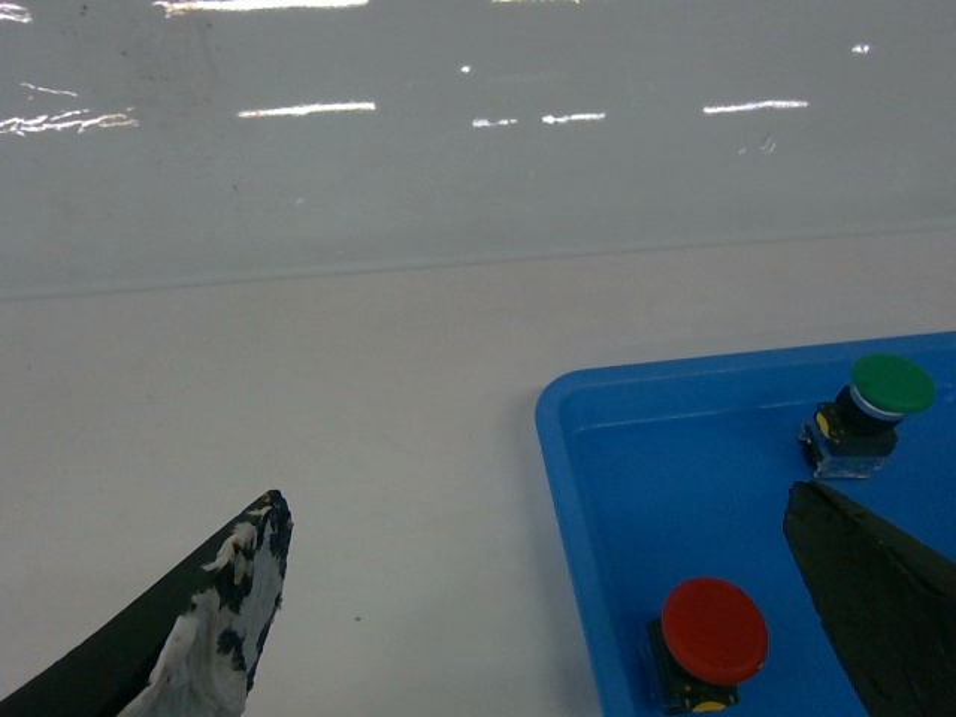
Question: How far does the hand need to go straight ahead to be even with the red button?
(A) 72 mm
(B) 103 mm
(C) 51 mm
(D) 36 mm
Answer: (A)

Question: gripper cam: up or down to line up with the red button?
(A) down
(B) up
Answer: (A)

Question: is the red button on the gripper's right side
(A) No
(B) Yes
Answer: (B)

